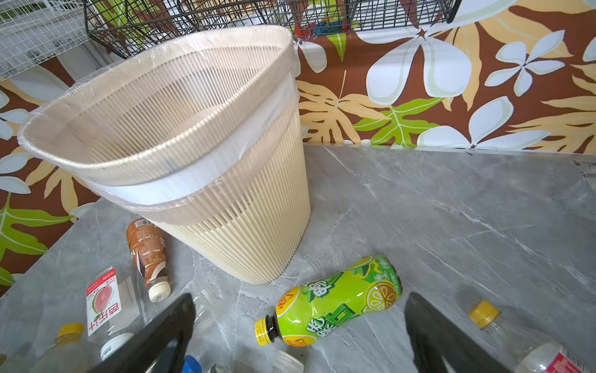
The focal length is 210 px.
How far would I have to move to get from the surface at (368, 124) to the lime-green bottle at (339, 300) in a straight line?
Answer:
It's about 39.3 cm.
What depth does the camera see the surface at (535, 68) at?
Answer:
About 35.3 cm.
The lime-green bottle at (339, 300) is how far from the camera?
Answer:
Depth: 27.6 cm.
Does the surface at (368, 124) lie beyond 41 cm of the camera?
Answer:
Yes
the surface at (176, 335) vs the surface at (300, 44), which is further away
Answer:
That would be the surface at (300, 44).
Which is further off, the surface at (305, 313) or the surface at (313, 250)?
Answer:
The surface at (313, 250) is further.
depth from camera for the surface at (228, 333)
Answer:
It's roughly 33.2 cm from the lens.
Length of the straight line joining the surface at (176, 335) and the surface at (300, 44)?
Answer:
Roughly 48.8 cm.
